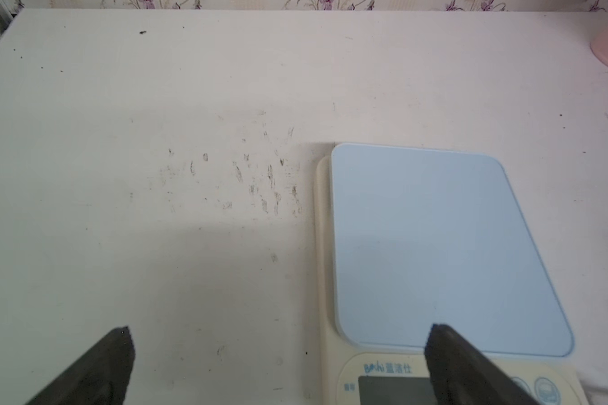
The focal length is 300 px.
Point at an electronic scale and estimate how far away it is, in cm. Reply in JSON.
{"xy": [412, 209], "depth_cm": 19.6}
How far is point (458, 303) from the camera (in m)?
0.167
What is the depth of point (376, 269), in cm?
17.5
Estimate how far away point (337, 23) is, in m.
0.376
